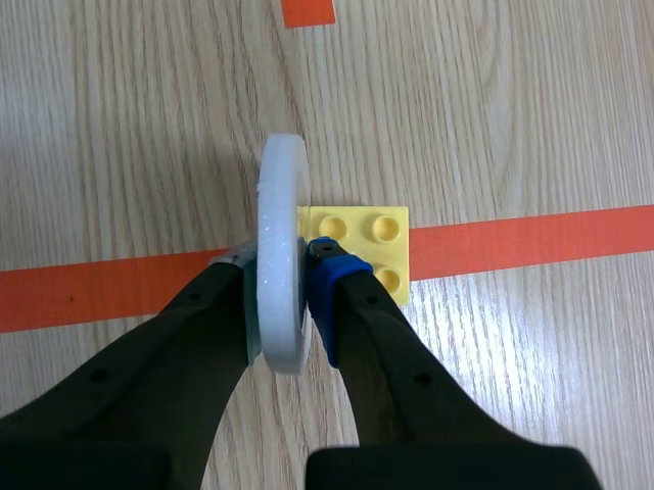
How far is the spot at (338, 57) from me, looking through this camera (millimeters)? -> ~153 millimeters.
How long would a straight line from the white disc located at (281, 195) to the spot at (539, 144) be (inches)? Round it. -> ~5 inches.
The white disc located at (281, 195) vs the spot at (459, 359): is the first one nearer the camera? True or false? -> True.
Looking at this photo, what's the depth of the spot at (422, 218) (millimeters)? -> ~156 millimeters.
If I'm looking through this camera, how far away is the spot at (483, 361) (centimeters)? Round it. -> ~16 centimeters.
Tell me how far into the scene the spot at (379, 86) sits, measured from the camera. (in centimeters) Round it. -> ~16 centimeters.
